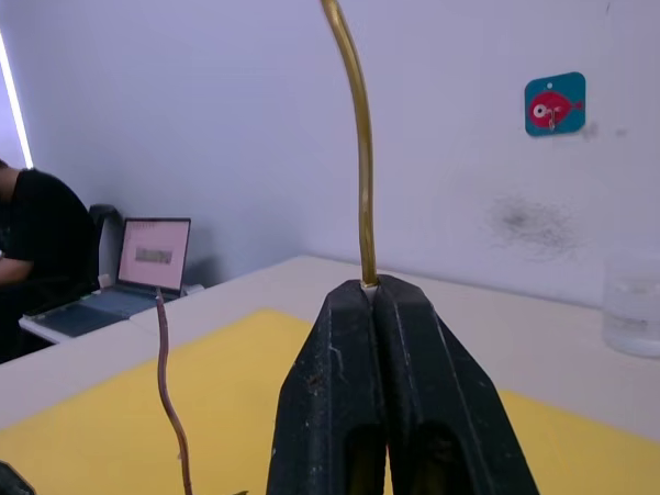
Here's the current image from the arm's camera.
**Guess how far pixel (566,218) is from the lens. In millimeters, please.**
576 mm.

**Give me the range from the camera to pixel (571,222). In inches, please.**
22.5 in.

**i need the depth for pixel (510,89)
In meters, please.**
0.587 m.

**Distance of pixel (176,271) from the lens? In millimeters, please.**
1157 mm.

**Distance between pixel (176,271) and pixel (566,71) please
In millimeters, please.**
995 mm.

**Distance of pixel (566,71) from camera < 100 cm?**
Yes.

